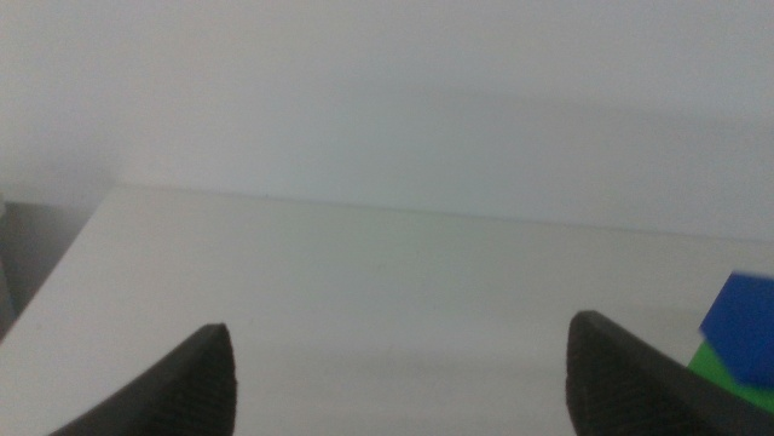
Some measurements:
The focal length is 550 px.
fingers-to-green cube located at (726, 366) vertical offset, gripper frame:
Down 12.4 cm.
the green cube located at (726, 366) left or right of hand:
Right.
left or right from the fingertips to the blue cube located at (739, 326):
Right.
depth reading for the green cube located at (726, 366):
32.3 cm.
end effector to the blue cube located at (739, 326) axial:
18.2 cm.
